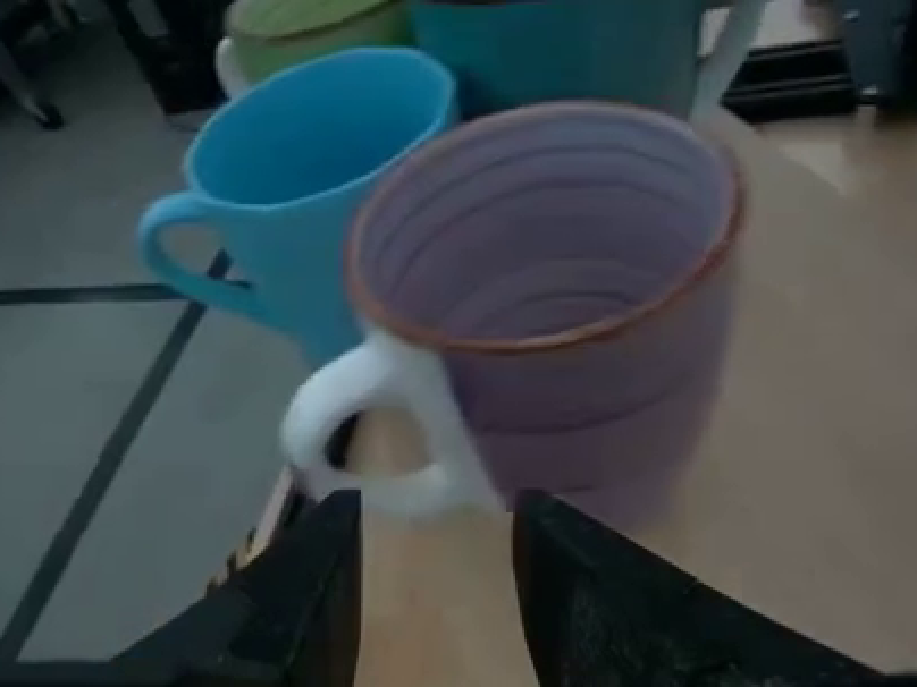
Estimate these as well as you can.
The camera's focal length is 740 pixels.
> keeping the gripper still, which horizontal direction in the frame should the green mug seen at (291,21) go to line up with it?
right
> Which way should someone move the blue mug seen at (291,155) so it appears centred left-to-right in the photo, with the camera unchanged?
right
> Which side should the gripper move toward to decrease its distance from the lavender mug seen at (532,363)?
right
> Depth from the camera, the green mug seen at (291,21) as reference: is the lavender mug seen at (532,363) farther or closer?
closer
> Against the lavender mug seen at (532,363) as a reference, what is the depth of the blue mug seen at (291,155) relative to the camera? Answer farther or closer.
farther
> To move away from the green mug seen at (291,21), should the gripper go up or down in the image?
down
